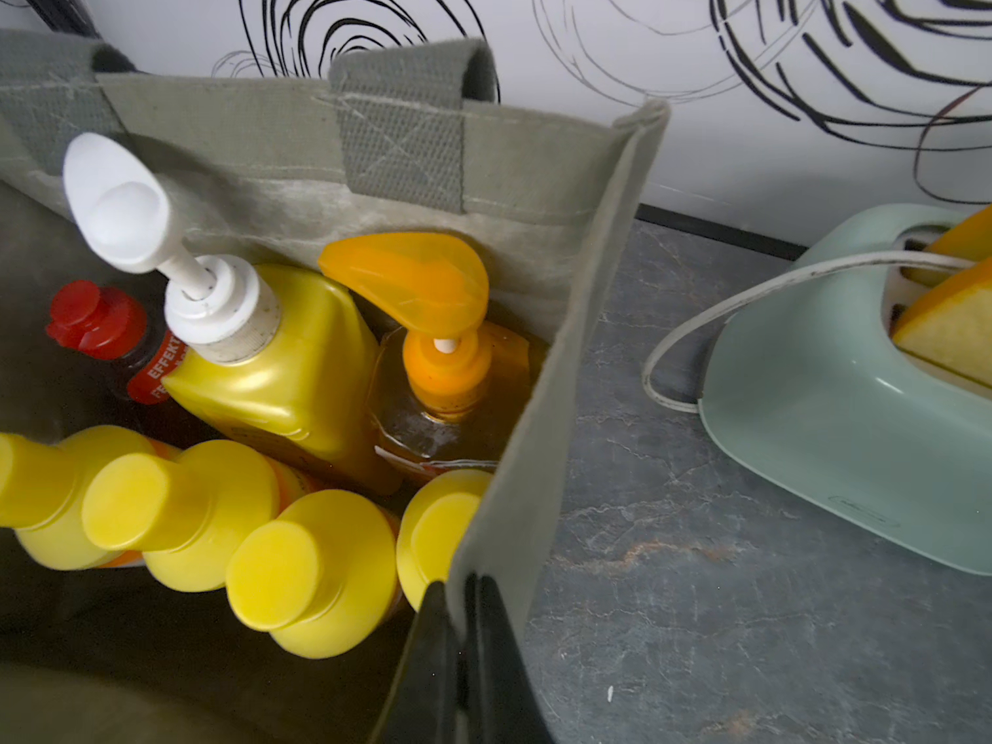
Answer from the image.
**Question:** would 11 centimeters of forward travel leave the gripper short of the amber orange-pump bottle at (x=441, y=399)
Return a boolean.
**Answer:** false

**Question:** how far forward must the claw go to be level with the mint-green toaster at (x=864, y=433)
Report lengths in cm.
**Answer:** around 13.5 centimeters

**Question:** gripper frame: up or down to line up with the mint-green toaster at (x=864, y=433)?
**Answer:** down

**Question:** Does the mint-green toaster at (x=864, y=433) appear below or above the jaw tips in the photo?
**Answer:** above

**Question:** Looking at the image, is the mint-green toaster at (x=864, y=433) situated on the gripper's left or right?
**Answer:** right

